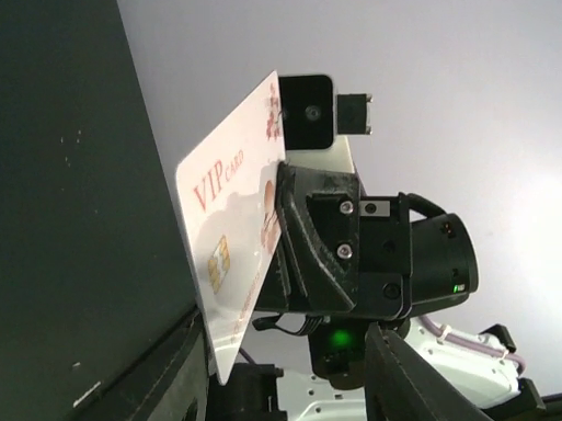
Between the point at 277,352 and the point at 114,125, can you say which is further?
the point at 277,352

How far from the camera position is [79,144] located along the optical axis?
0.490m

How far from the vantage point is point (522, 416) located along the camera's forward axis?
0.427 meters

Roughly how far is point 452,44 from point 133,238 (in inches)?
23.46

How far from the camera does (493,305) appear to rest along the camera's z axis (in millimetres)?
749

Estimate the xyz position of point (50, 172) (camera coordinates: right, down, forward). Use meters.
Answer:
(-0.230, -0.038, 0.428)

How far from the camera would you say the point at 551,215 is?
0.719 meters

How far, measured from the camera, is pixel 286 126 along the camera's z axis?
0.238 m

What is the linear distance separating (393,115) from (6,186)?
0.586m

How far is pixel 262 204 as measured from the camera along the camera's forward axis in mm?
128

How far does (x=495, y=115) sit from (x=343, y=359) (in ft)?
1.896

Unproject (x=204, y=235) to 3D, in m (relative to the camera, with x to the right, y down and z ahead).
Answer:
(-0.015, 0.005, 0.084)

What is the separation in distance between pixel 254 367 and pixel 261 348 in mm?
366

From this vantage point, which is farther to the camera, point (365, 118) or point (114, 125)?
point (114, 125)

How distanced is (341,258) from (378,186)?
586mm

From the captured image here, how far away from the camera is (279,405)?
450 mm

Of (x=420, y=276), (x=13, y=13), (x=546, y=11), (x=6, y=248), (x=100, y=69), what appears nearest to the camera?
(x=420, y=276)

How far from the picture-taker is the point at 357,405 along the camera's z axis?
45.5 centimetres

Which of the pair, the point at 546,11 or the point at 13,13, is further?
the point at 546,11

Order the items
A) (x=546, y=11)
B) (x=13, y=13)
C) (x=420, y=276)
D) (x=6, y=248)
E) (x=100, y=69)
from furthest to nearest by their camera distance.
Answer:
(x=546, y=11)
(x=100, y=69)
(x=13, y=13)
(x=6, y=248)
(x=420, y=276)

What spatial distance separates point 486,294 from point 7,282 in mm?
713

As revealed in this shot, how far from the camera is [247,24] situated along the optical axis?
755mm

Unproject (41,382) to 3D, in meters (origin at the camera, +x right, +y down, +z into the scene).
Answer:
(-0.196, 0.140, 0.352)
